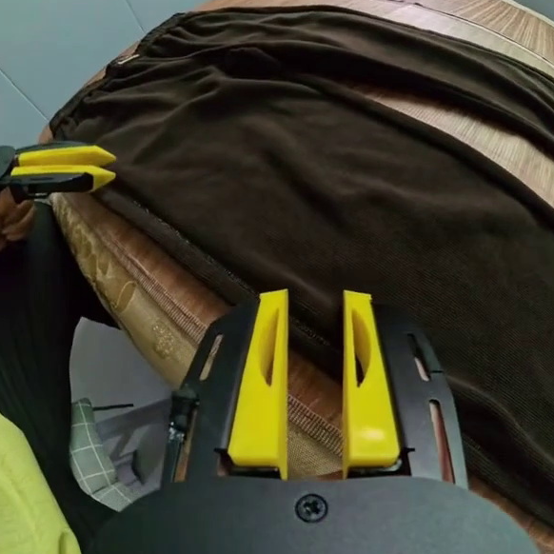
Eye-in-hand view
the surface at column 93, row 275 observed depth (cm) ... 30.8
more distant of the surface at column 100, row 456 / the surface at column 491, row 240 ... surface at column 100, row 456
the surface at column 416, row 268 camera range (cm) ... 19.3
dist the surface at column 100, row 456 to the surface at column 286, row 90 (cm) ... 62.4
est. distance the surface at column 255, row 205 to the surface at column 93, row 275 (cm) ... 23.6
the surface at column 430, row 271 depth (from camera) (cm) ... 18.9
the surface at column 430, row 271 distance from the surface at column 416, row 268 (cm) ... 1.2
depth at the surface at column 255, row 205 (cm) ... 24.6
